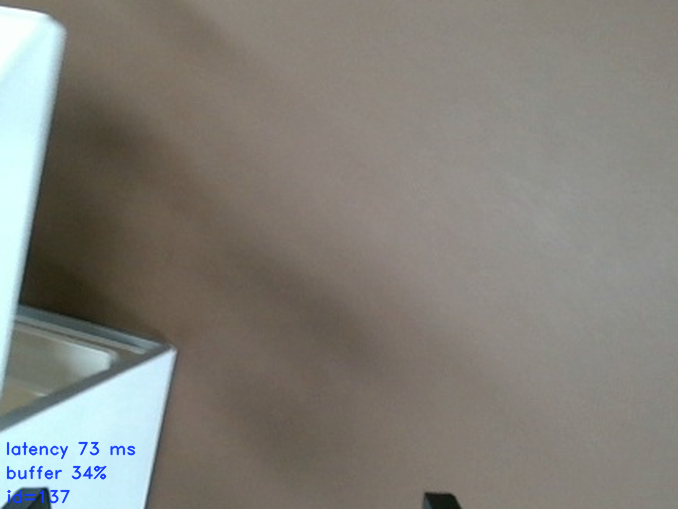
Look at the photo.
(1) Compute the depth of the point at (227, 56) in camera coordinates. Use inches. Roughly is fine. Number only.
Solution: 19
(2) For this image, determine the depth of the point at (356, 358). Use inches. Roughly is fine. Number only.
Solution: 19
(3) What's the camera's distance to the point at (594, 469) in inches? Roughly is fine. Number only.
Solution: 18
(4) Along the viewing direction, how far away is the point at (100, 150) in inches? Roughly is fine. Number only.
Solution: 20
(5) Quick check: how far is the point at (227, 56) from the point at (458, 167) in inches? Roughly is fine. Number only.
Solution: 8
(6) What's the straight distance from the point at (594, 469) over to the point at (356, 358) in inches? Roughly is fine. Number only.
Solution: 7
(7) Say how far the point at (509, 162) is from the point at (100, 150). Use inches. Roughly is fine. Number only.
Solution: 13
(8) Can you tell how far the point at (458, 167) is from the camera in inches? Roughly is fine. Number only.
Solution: 18
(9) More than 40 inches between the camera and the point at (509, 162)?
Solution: no
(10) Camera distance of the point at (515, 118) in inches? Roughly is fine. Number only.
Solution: 18
